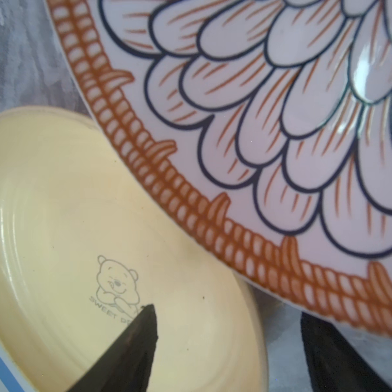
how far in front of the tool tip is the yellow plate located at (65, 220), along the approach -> About 5.1 cm
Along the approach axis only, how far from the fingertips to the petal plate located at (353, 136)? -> About 1.1 cm
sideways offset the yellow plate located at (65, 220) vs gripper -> Left by 10.1 cm
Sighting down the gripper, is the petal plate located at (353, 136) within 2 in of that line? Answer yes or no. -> No
